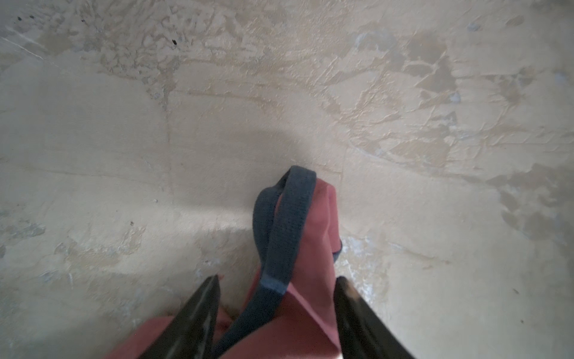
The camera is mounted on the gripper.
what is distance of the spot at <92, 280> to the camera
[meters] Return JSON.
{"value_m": 0.157}
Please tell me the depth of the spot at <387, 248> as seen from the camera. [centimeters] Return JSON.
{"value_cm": 14.7}
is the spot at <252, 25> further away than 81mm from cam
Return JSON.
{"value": true}
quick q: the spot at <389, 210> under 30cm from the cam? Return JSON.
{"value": true}
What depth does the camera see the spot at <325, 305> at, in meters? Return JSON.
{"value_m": 0.103}
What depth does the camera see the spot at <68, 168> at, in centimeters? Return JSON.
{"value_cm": 16.4}
